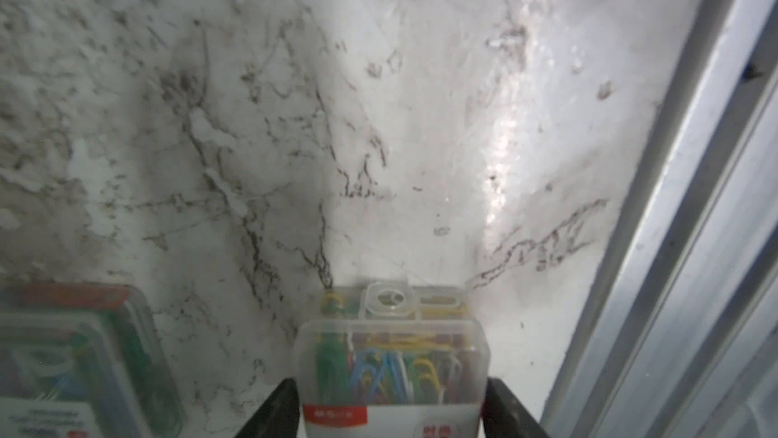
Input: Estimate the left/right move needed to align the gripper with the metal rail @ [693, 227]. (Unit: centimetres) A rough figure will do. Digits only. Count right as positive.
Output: 9
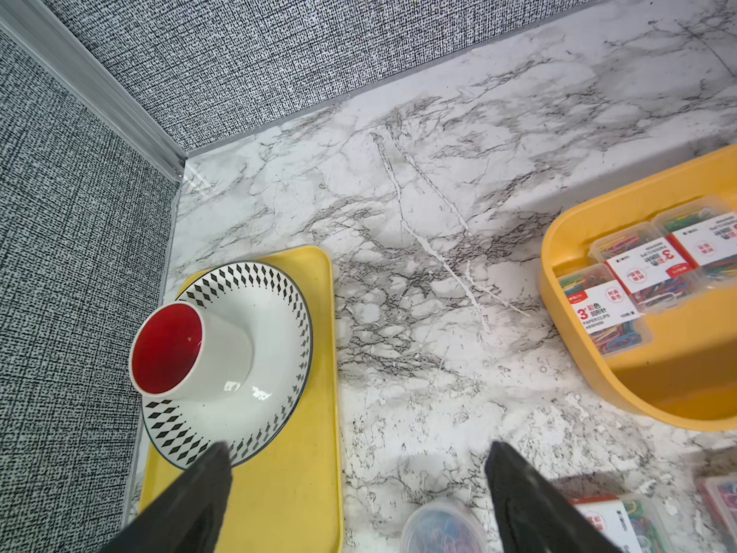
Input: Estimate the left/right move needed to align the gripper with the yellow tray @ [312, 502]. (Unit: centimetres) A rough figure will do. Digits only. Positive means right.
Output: -4
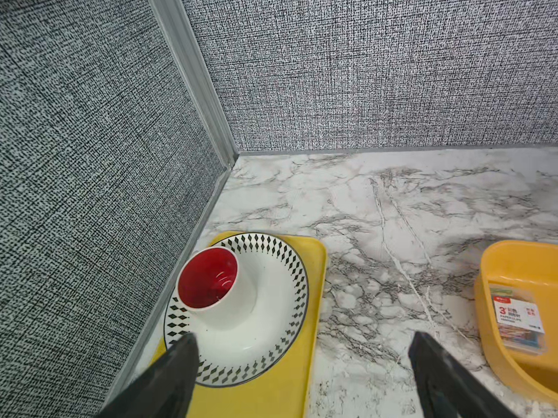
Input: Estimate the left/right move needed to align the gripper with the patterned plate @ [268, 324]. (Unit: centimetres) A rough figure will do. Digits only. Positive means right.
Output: -4
